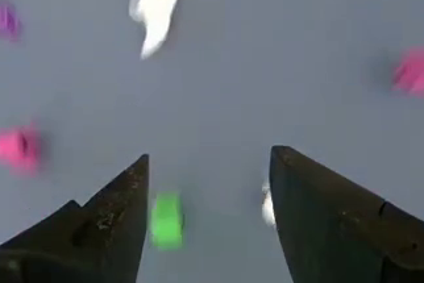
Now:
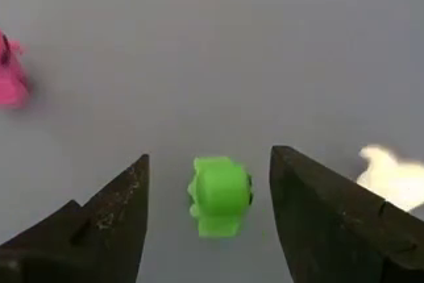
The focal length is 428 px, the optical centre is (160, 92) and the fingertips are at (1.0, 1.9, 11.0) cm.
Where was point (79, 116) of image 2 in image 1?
[78, 168]
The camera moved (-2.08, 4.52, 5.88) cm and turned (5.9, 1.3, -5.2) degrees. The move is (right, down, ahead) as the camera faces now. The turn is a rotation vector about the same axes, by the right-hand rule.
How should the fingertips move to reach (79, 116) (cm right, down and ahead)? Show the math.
Same point in image 1: (78, 168)
Lens distortion: small
With the camera's turn undone = (78, 168) rotated by (-5.9, -1.3, 5.2) degrees = (57, 206)
Disparity in y = 206 - 116 = 90 px
Pixels from centre = 206 - 92 = 114 px
Depth = (focal length × move down - pixels from centre × move ahead) / disparity = (428 × 4.52 - 114 × 5.88) / 90 = (1934.56 - 670.32) / 90 = 1264.24 / 90 = 14.0 cm
Right of the camera = (x - centre x) × depth / focal length = (79 - 160) × 14.0 / 428 = -2.6 cm
Down from the camera = (y - centre y) × depth / focal length = (116 - 92) × 14.0 / 428 = 0.8 cm
From the fingertips = (right, down, depth) - fingertips = (-2.6, 0.8, 14.0) - (1.0, 1.9, 11.0) = (-3.6, -1.1, 3.0) cm
Between the fingers? no
